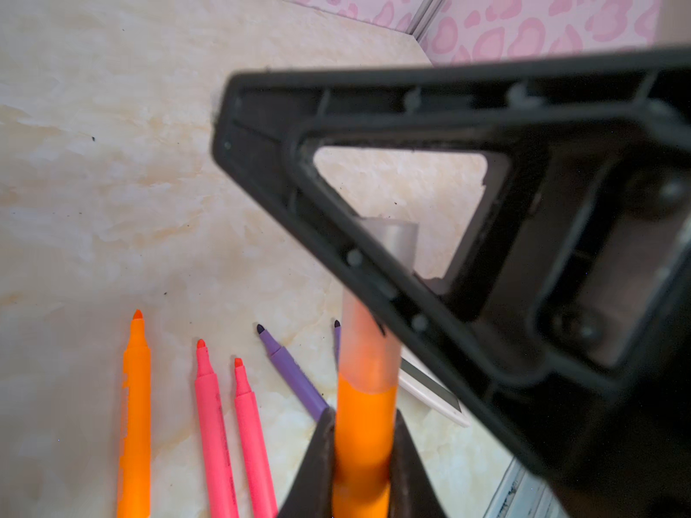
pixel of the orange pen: (365, 440)
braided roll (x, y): Braided roll not visible.
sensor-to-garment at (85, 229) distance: No garment in this image.
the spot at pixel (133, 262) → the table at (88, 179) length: 7.6 cm.
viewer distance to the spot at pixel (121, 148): 26.6 cm.
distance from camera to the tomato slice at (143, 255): Tomato slice not visible.
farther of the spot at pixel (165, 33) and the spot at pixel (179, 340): The spot at pixel (165, 33).
